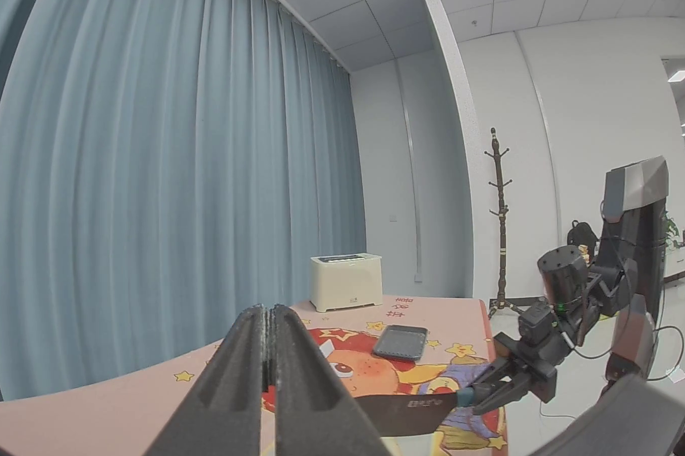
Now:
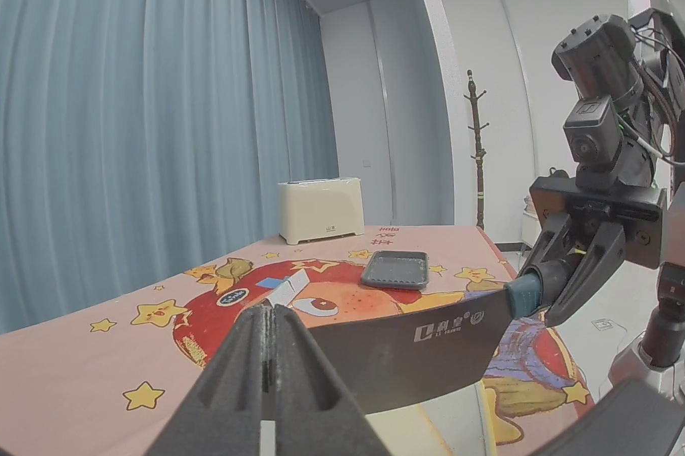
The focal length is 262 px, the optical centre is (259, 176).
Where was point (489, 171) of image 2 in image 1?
[511, 226]
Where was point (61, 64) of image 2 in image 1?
[126, 139]
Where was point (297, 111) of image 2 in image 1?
[327, 169]
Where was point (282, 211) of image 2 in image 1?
[313, 282]
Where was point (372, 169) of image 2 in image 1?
[397, 223]
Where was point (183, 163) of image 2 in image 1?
[225, 225]
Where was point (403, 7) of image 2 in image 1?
[429, 65]
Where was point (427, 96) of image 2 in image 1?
[452, 152]
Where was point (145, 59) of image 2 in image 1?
[196, 133]
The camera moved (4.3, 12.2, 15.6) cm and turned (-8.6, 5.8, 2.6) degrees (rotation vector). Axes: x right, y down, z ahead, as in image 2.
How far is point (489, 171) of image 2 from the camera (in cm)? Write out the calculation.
Match in image 1: (511, 226)
Lens distortion: too large to triangulate
Depth ≈ 197.7 cm
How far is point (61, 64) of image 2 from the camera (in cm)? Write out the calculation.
Match in image 1: (126, 139)
Lens distortion: too large to triangulate
Depth ≈ 71.9 cm
